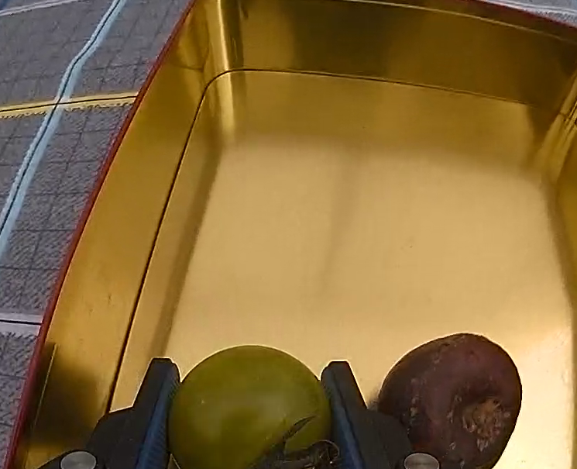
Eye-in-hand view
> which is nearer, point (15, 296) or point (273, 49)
Point (15, 296) is nearer the lens.
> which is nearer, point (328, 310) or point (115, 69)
Point (328, 310) is nearer the lens.
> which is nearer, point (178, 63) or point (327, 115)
Point (178, 63) is nearer the lens.
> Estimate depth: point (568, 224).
Estimated at 16.5cm.
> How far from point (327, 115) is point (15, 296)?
Around 14.0cm, point to point.
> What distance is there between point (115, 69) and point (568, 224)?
About 21.5cm, straight-line.
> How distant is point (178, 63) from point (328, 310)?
It's about 9.6cm.
